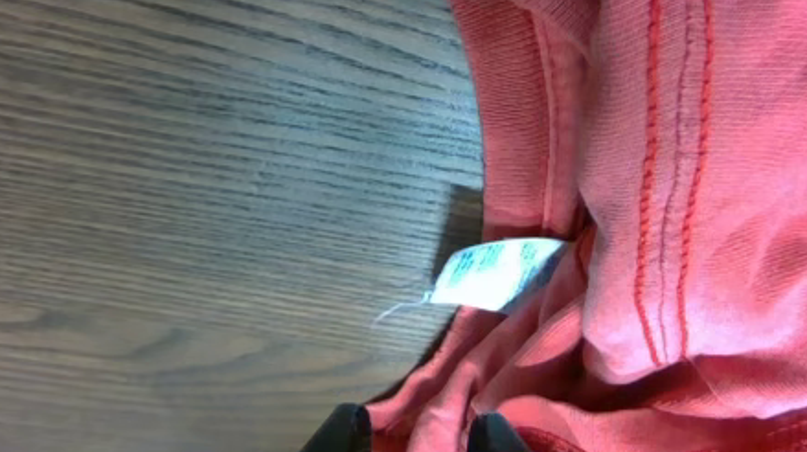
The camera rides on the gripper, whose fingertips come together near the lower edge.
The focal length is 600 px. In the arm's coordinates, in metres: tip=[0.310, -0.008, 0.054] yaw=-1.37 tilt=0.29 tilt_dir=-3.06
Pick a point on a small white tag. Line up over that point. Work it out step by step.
Small white tag: pixel (491, 271)
Going straight down, the gripper lands at: (430, 186)
Gap right in the picture ≈ 0.016 m
Gap up in the picture ≈ -0.023 m
Picture right, in the arm's axes = (cos(yaw), sin(yaw)) = (cos(-1.37), sin(-1.37)) = (0.199, -0.980)
Picture up, in the arm's axes = (-sin(yaw), cos(yaw)) = (0.980, 0.199)
Move = gap right * picture right + gap up * picture up = 0.016 * (0.199, -0.980) + (-0.023) * (0.980, 0.199) = (-0.019, -0.020) m
Goal = tip + move = (0.310, -0.008) + (-0.019, -0.020) = (0.291, -0.028) m
Length of the move = sqrt((-0.019)^2 + (-0.020)^2) = 0.028 m
Lined up before the move (within 0.02 m)? 0.028 >= 0.02, so no
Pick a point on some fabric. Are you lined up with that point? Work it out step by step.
Fabric: pixel (738, 45)
Going straight down, the gripper lands at: (430, 186)
Gap right in the picture ≈ 0.048 m
Gap up in the picture ≈ 0.047 m
Picture right, in the arm's axes = (cos(yaw), sin(yaw)) = (cos(-1.37), sin(-1.37)) = (0.199, -0.980)
Picture up, in the arm's axes = (-sin(yaw), cos(yaw)) = (0.980, 0.199)
Move = gap right * picture right + gap up * picture up = 0.048 * (0.199, -0.980) + 0.047 * (0.980, 0.199) = (0.056, -0.038) m
Goal = tip + move = (0.310, -0.008) + (0.056, -0.038) = (0.366, -0.046) m
Length of the move = sqrt(0.056^2 + (-0.038)^2) = 0.068 m
Lined up (within 0.02 m)? 0.068 >= 0.02, so no
